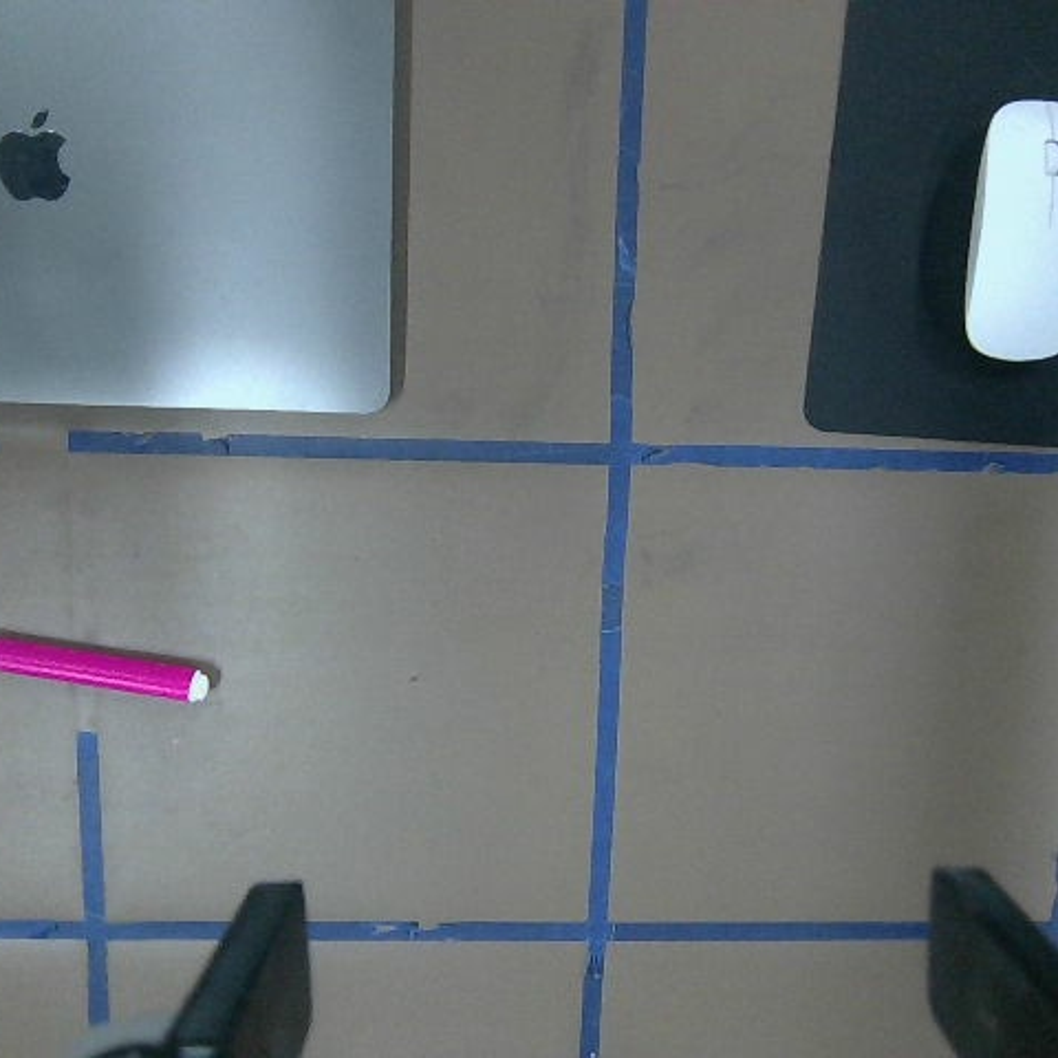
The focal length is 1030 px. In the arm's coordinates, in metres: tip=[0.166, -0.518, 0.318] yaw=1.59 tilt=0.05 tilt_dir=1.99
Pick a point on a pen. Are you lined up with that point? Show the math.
Pen: pixel (58, 660)
Spot straight below the gripper: (529, 591)
Gap right in the picture: about -0.216 m
Gap up in the picture: about -0.024 m
Picture right, in the arm's axes = (cos(yaw), sin(yaw)) = (cos(1.59), sin(1.59)) = (-0.019, 1.000)
Picture up, in the arm's axes = (-sin(yaw), cos(yaw)) = (-1.000, -0.019)
Move = gap right * picture right + gap up * picture up = -0.216 * (-0.019, 1.000) + (-0.024) * (-1.000, -0.019) = (0.028, -0.216) m
Goal = tip + move = (0.166, -0.518) + (0.028, -0.216) = (0.194, -0.734) m
Length of the move = sqrt(0.028^2 + (-0.216)^2) = 0.218 m
Lined up (within 0.02 m)? 0.218 >= 0.02, so no
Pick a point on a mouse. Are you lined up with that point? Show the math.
Mouse: pixel (1032, 228)
Spot straight below the gripper: (529, 591)
Gap right in the picture: about 0.223 m
Gap up in the picture: about 0.159 m
Picture right, in the arm's axes = (cos(yaw), sin(yaw)) = (cos(1.59), sin(1.59)) = (-0.019, 1.000)
Picture up, in the arm's axes = (-sin(yaw), cos(yaw)) = (-1.000, -0.019)
Move = gap right * picture right + gap up * picture up = 0.223 * (-0.019, 1.000) + 0.159 * (-1.000, -0.019) = (-0.163, 0.220) m
Goal = tip + move = (0.166, -0.518) + (-0.163, 0.220) = (0.003, -0.298) m
Length of the move = sqrt((-0.163)^2 + 0.220^2) = 0.274 m
Lined up (within 0.02 m)? 0.274 >= 0.02, so no
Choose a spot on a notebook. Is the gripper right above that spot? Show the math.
Notebook: pixel (113, 219)
Spot straight below the gripper: (529, 591)
Gap right in the picture: about -0.175 m
Gap up in the picture: about 0.169 m
Picture right, in the arm's axes = (cos(yaw), sin(yaw)) = (cos(1.59), sin(1.59)) = (-0.019, 1.000)
Picture up, in the arm's axes = (-sin(yaw), cos(yaw)) = (-1.000, -0.019)
Move = gap right * picture right + gap up * picture up = -0.175 * (-0.019, 1.000) + 0.169 * (-1.000, -0.019) = (-0.166, -0.178) m
Goal = tip + move = (0.166, -0.518) + (-0.166, -0.178) = (0.000, -0.696) m
Length of the move = sqrt((-0.166)^2 + (-0.178)^2) = 0.243 m
Lined up (within 0.02 m)? 0.243 >= 0.02, so no
